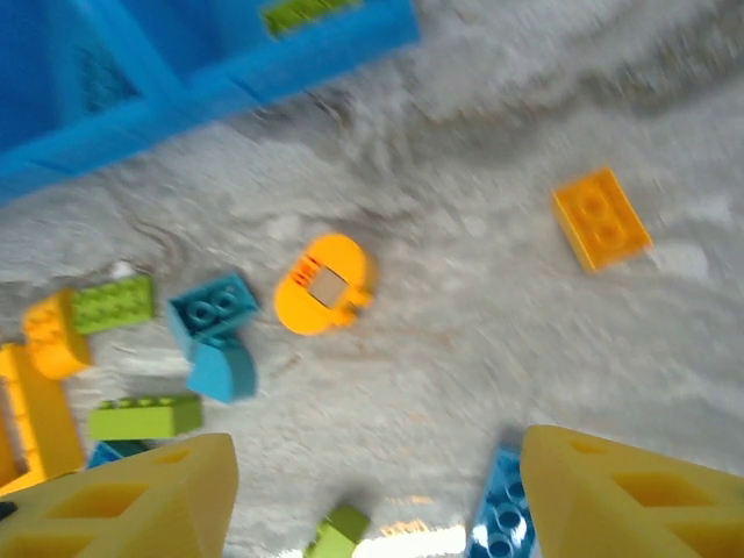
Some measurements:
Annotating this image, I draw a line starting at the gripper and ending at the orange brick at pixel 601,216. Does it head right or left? right
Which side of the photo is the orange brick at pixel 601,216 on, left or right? right
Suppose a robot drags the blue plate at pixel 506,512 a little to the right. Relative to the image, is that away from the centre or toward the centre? away from the centre
